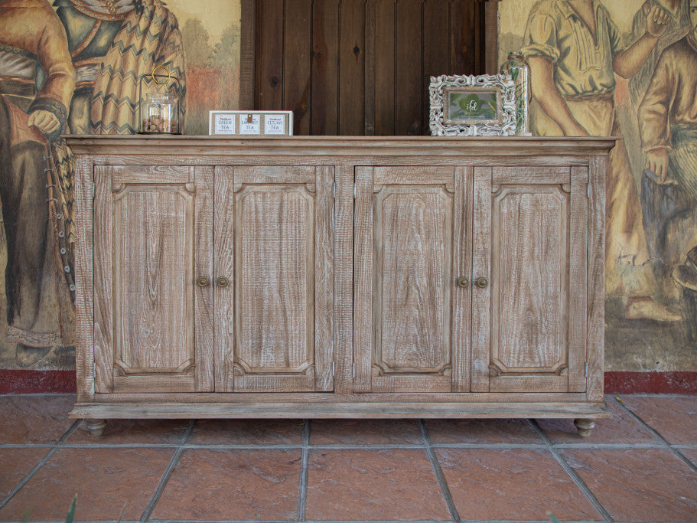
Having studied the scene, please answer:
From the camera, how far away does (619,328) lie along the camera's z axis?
10.4 feet

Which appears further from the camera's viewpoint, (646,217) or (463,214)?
(646,217)

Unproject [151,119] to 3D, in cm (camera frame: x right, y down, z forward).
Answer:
(-99, -71, 274)

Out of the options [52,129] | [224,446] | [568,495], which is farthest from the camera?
[52,129]

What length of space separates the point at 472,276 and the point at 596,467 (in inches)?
36.5

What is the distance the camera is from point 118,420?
268 cm

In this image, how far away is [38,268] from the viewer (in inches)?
121

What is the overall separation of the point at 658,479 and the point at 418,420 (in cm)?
103

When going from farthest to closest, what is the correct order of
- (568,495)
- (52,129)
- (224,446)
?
1. (52,129)
2. (224,446)
3. (568,495)

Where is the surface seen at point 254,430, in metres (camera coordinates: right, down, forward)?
(-0.44, 0.80, 2.59)

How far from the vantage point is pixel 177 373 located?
246 centimetres

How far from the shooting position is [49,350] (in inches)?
121

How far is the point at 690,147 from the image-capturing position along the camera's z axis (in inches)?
123

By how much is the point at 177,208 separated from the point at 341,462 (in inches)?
51.3

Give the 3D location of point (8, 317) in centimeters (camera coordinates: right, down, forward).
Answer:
(-191, 31, 306)

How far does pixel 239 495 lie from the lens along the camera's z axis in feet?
6.64

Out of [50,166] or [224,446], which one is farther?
[50,166]

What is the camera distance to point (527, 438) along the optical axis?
100 inches

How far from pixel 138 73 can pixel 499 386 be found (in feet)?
8.22

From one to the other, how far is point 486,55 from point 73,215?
97.5 inches

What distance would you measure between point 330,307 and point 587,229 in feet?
3.94

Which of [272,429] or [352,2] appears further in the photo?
[352,2]

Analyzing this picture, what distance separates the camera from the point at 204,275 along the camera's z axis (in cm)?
245
